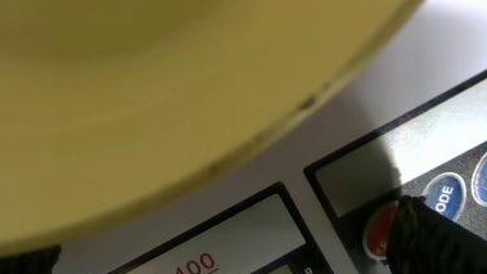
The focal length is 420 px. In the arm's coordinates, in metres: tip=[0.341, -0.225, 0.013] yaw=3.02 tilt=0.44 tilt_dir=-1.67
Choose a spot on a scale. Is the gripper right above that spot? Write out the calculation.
Scale: at (474, 122)
Where the gripper would land: (219, 227)
Error right in the picture ~ 0.059 m
Error up in the picture ~ 0.025 m
Picture right, in the arm's axes = (cos(yaw), sin(yaw)) = (cos(3.02), sin(3.02)) = (-0.993, 0.121)
Picture up, in the arm's axes = (-sin(yaw), cos(yaw)) = (-0.121, -0.993)
Move = error right * picture right + error up * picture up = 0.059 * (-0.993, 0.121) + 0.025 * (-0.121, -0.993) = (-0.062, -0.018) m
New position = tip + move = (0.341, -0.225) + (-0.062, -0.018) = (0.279, -0.243) m
Length of the move = sqrt((-0.062)**2 + (-0.018)**2) = 0.065 m
Lined up (within 0.02 m)? 0.065 >= 0.02, so no
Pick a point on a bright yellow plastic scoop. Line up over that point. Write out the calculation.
Bright yellow plastic scoop: at (95, 10)
Where the gripper would land: (219, 227)
Error right in the picture ~ -0.022 m
Error up in the picture ~ 0.047 m
Picture right, in the arm's axes = (cos(yaw), sin(yaw)) = (cos(3.02), sin(3.02)) = (-0.993, 0.121)
Picture up, in the arm's axes = (-sin(yaw), cos(yaw)) = (-0.121, -0.993)
Move = error right * picture right + error up * picture up = -0.022 * (-0.993, 0.121) + 0.047 * (-0.121, -0.993) = (0.016, -0.049) m
New position = tip + move = (0.341, -0.225) + (0.016, -0.049) = (0.357, -0.274) m
Length of the move = sqrt(0.016**2 + (-0.049)**2) = 0.052 m
Lined up to begin with (within 0.02 m)? 0.052 >= 0.02, so no
